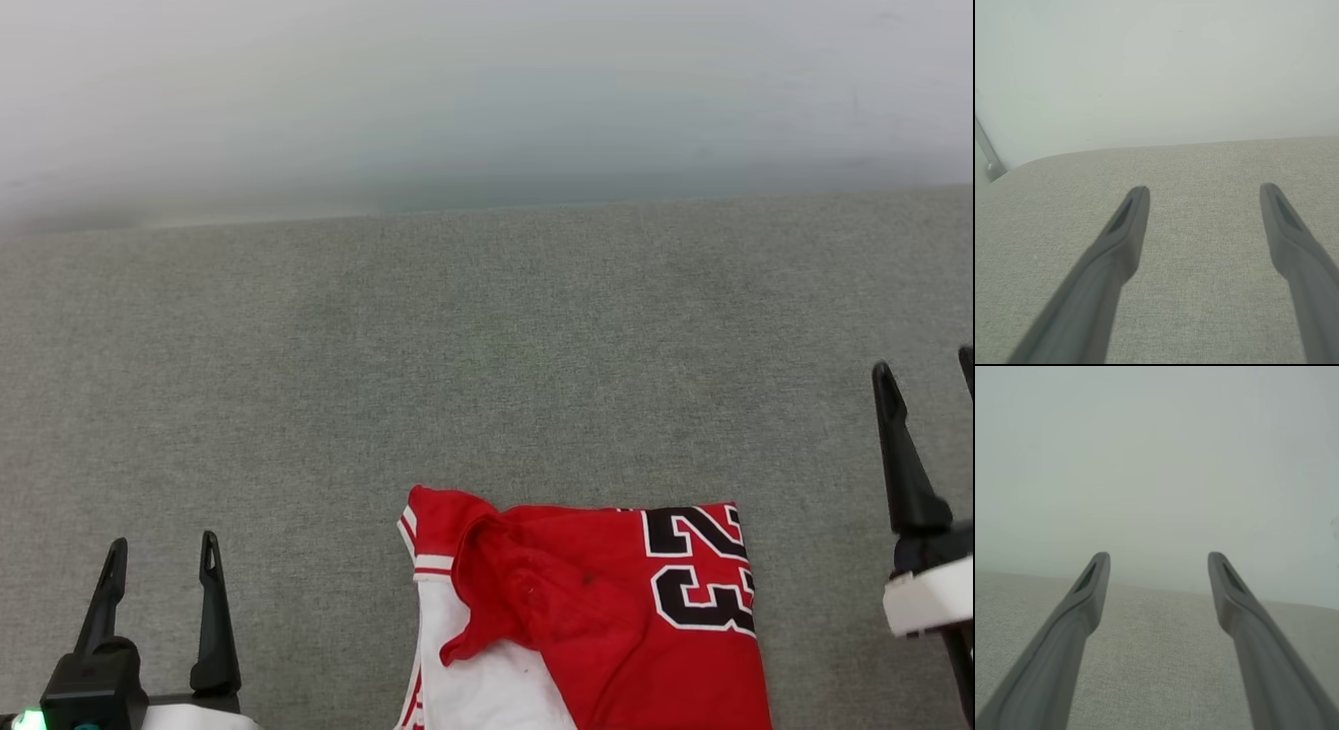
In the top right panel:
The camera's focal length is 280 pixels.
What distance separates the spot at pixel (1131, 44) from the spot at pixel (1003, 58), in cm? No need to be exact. 32cm
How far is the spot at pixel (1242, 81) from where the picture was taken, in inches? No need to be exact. 23in
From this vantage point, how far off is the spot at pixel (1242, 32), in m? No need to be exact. 0.54m
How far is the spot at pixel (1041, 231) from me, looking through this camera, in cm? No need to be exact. 34cm
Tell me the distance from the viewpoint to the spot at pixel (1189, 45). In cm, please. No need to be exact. 58cm
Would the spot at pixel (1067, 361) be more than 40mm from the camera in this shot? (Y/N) Y
